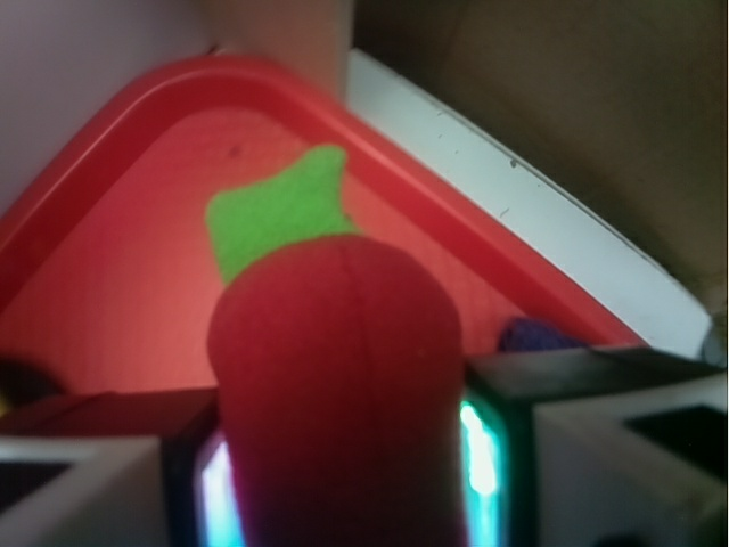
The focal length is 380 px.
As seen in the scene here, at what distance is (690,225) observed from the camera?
154mm

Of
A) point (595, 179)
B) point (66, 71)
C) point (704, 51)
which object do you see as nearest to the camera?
point (704, 51)

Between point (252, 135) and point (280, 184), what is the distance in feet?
0.100

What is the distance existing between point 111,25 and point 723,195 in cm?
24.9

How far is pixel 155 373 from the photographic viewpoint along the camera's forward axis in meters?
0.150

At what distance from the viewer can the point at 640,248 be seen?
175 millimetres

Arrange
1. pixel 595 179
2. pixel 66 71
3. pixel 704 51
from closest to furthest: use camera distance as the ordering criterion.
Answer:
pixel 704 51 < pixel 66 71 < pixel 595 179

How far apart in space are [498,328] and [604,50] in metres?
0.115

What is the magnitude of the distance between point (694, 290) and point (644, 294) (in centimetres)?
3.0

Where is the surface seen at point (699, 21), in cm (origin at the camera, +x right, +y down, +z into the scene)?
(11.2, -8.2, 9.8)

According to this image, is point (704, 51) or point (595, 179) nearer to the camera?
point (704, 51)

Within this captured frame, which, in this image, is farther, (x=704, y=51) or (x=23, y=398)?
(x=23, y=398)

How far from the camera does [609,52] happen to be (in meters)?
0.128

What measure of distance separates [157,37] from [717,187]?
23.7 centimetres

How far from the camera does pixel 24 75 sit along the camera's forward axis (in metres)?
0.118

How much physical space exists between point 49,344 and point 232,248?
0.088m

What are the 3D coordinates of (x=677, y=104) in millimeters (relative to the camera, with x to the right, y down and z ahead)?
(122, -64, 124)

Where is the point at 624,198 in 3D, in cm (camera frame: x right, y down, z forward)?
(13.1, -3.8, 16.9)

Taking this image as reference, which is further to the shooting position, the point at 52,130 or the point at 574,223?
the point at 574,223

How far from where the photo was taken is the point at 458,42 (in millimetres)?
171

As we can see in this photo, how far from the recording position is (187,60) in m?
0.158

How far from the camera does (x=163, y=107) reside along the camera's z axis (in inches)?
6.33

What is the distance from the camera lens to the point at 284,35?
0.463 ft
